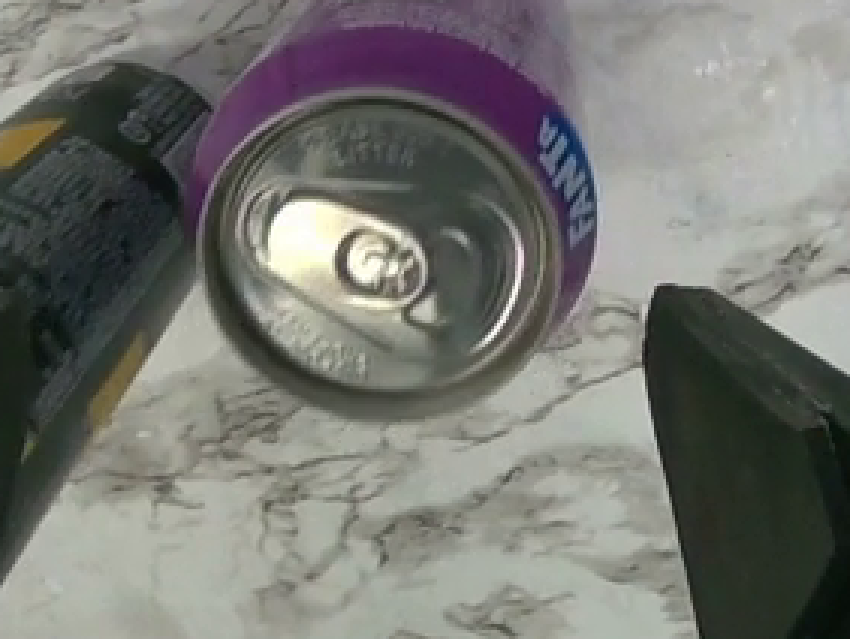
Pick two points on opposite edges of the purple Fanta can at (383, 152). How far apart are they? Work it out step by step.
Real span ≈ 5.9 cm
Opposite edges: (268, 48), (563, 315)
Span in pixels = √((563 - 268)² + (315 - 48)²) = 398 px
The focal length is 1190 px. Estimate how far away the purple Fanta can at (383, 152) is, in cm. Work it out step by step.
Distance = focal length · real span / span in pixels = 1190 · 5.9 / 398 = 17.6 cm
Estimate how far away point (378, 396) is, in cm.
18.2
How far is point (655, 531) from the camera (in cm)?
31.9
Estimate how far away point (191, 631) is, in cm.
35.2
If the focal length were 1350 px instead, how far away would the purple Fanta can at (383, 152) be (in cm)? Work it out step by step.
Distance = focal length · real span / span in pixels = 1350 · 5.9 / 398 = 20.0 cm
